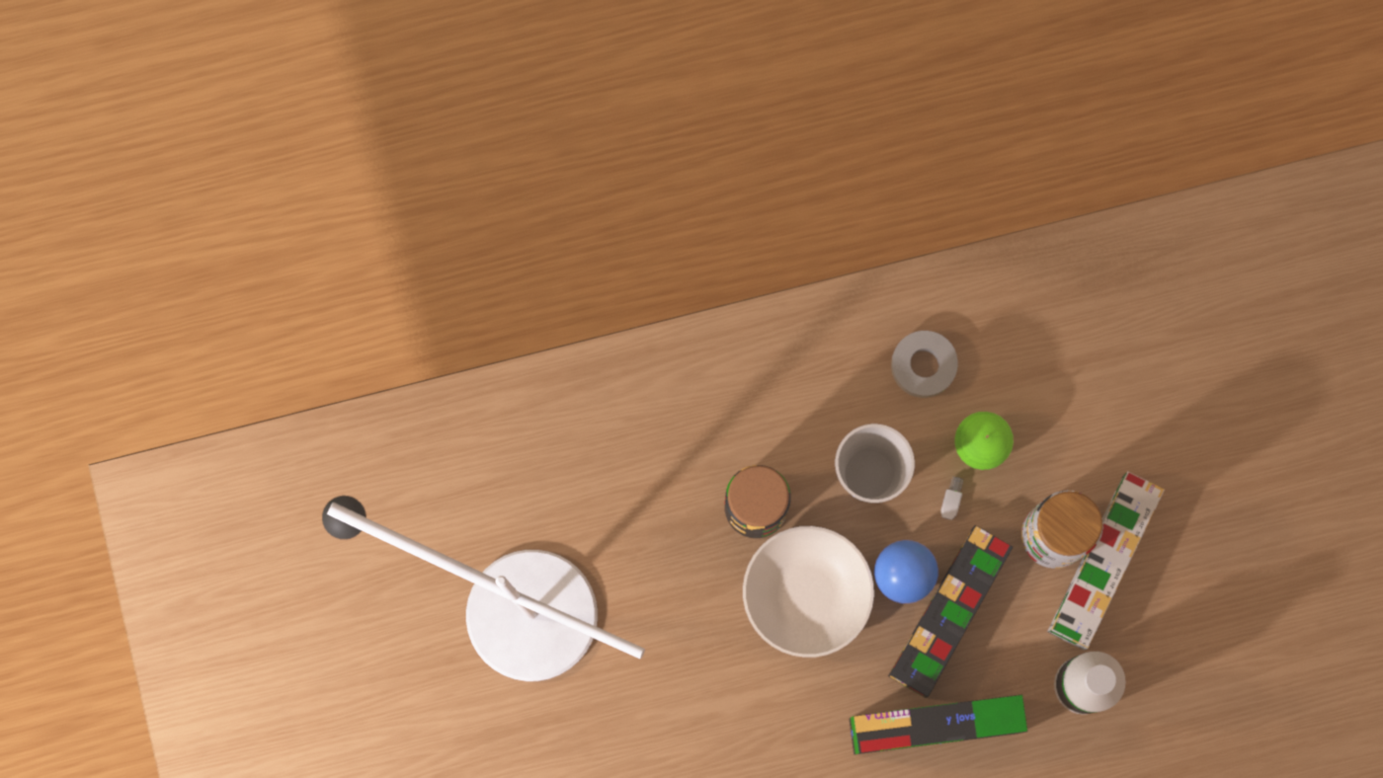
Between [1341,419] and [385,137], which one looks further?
[385,137]

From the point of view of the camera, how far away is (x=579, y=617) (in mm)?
3054

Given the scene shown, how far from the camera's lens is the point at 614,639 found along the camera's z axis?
107.91 inches

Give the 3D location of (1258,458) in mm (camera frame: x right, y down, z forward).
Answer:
(609, 75, 3090)

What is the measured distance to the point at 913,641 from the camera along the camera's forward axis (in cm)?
302.8

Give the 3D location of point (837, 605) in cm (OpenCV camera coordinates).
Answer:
(15.5, 23.1, 306.5)

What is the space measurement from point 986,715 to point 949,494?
25.1 cm

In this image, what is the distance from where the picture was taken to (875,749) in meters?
2.959

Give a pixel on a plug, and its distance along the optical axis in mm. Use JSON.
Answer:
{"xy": [952, 499], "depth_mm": 3073}

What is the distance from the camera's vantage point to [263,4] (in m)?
3.900

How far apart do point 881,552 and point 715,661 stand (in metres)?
0.212

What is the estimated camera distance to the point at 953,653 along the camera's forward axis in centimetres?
306.2

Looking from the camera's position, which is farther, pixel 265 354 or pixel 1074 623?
pixel 265 354

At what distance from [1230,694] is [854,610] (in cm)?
40.9

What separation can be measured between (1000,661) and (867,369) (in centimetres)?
34.3

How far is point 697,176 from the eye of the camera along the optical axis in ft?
12.680

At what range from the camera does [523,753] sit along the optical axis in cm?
304.7
